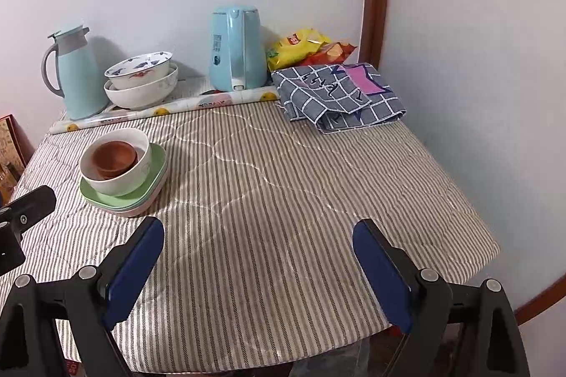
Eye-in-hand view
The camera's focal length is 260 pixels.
Determine if the pale blue kettle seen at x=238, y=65 sits right or left of the small brown dish seen at x=113, y=158 in the picture.
Answer: right
Is the pale blue kettle a place that the white bowl seen at x=134, y=177 reaches by moving closer to the camera or farther from the camera?
Answer: farther
Which horizontal direction does the pale blue kettle take toward the green plate seen at x=125, y=202 in this image, right or left?
Answer: left
Hey, in this wrist-cam shot, is the pale blue kettle down or up from the white bowl seen at x=134, y=177?
Answer: up
